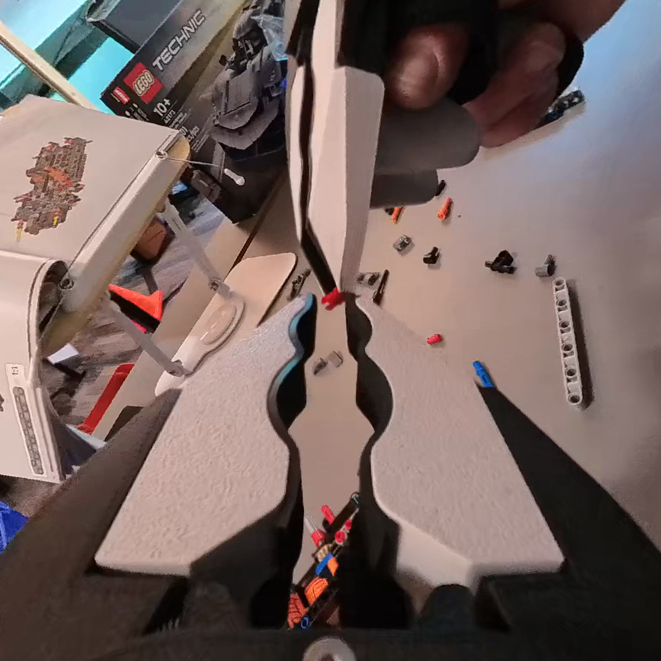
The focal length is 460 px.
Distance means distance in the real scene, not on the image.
Any idea how far the point at (644, 244) is from the point at (486, 461)? Round it.
10 in

Looking at this photo, what's the depth of the point at (486, 461)? Round it.
3 in

From the camera, how far is the point at (501, 52)? Round it.
7 in

Range to the point at (552, 148)? Round it.
15 in

Could you check if the point at (423, 81) is closer to the camera than 8 in? Yes or no?
yes

